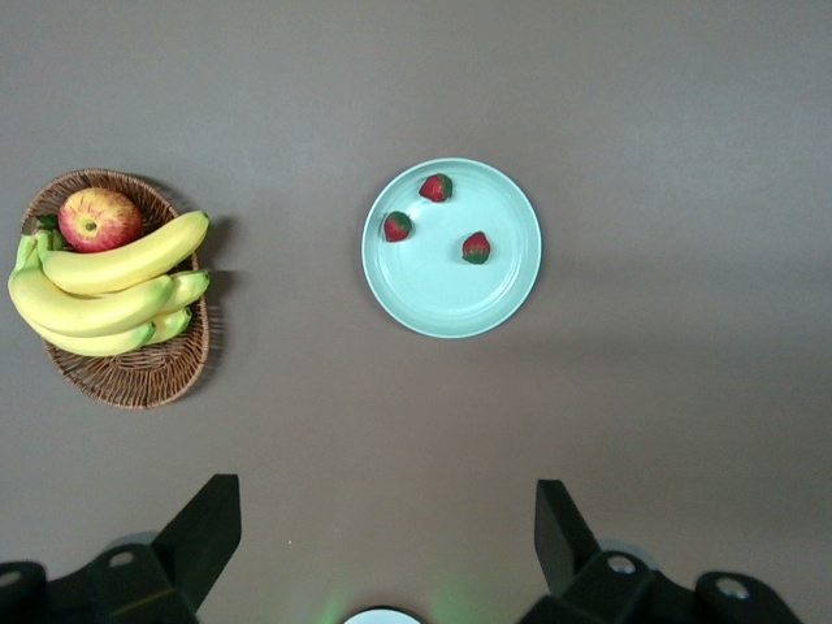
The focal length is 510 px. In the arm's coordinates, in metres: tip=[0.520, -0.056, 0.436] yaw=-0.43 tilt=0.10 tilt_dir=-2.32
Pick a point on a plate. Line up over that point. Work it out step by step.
Plate: pixel (440, 295)
Where the gripper would land: (422, 303)
Offset right in the image ≈ 0.020 m
Offset up in the image ≈ 0.008 m
Image right, in the arm's axes = (cos(yaw), sin(yaw)) = (cos(-0.43), sin(-0.43)) = (0.909, -0.417)
Image up, in the arm's axes = (-sin(yaw), cos(yaw)) = (0.417, 0.909)
Move = offset right * image right + offset up * image up = 0.020 * (0.909, -0.417) + 0.008 * (0.417, 0.909) = (0.022, -0.001) m
Target = tip + move = (0.520, -0.056) + (0.022, -0.001) = (0.542, -0.057) m
Distance to move = sqrt(0.022^2 + (-0.001)^2) = 0.022 m
Lined up before moving (within 0.02 m)? 0.022 >= 0.02, so no
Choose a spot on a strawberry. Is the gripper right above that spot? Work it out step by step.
Strawberry: pixel (437, 187)
Where the gripper would land: (422, 303)
Offset right in the image ≈ 0.020 m
Offset up in the image ≈ 0.128 m
Image right, in the arm's axes = (cos(yaw), sin(yaw)) = (cos(-0.43), sin(-0.43)) = (0.909, -0.417)
Image up, in the arm's axes = (-sin(yaw), cos(yaw)) = (0.417, 0.909)
Move = offset right * image right + offset up * image up = 0.020 * (0.909, -0.417) + 0.128 * (0.417, 0.909) = (0.072, 0.108) m
Target = tip + move = (0.520, -0.056) + (0.072, 0.108) = (0.592, 0.052) m
Distance to move = sqrt(0.072^2 + 0.108^2) = 0.130 m
Lined up (within 0.02 m)? 0.130 >= 0.02, so no
